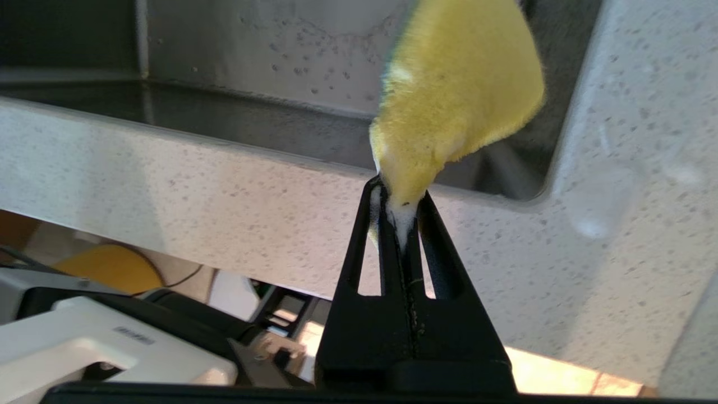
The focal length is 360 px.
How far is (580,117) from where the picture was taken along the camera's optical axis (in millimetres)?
203

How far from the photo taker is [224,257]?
0.289 meters

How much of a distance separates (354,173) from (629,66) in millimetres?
167

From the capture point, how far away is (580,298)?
9.00 inches

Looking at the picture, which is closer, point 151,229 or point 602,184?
point 602,184

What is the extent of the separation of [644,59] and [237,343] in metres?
0.429

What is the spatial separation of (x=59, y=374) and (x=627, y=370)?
1.443ft

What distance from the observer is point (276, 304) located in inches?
37.87

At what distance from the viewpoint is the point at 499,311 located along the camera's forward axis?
244 mm

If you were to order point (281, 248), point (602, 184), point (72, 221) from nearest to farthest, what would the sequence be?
point (602, 184), point (281, 248), point (72, 221)

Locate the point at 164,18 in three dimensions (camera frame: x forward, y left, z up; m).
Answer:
(0.471, 0.256, 0.238)

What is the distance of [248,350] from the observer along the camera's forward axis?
1.306 ft

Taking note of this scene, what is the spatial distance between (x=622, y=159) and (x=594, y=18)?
81 millimetres

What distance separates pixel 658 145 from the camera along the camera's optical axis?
0.644 ft

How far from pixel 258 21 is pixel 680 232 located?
1.486ft

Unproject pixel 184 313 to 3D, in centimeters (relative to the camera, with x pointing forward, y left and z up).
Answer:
(45.2, 22.1, -14.3)

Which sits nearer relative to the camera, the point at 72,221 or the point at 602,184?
the point at 602,184

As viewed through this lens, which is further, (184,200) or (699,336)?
(184,200)

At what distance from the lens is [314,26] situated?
42.3cm

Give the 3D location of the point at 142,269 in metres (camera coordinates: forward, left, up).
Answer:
(1.480, 0.896, -0.286)

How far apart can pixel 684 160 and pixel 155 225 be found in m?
0.364

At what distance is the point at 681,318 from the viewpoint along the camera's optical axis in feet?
0.710

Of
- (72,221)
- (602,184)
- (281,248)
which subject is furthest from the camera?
(72,221)
